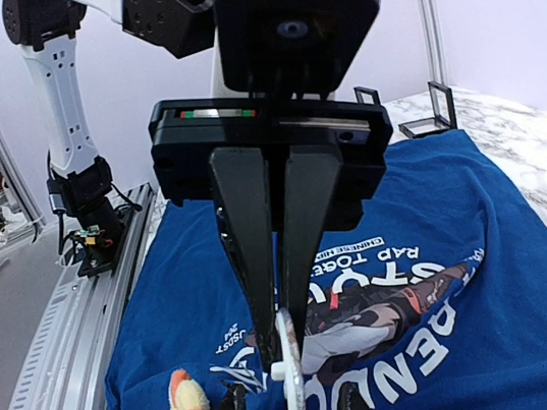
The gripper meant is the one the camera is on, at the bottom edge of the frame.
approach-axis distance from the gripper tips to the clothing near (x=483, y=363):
65 mm.
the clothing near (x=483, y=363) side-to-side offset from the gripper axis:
Right: 124 mm.
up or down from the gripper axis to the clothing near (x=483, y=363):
Down.
